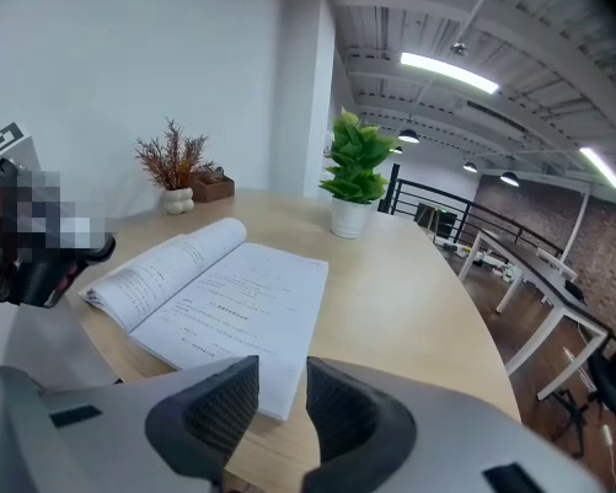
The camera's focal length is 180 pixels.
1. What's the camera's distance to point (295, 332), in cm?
I'd say 18.7 centimetres.
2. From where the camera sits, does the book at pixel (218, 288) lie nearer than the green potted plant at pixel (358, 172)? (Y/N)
Y.
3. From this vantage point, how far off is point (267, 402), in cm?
I'd say 11.6 centimetres.
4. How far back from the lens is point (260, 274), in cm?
It's about 27.0 centimetres away.
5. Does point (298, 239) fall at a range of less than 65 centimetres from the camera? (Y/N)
Y.
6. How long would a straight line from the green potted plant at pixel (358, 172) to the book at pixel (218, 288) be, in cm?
Roughly 37.2 centimetres.
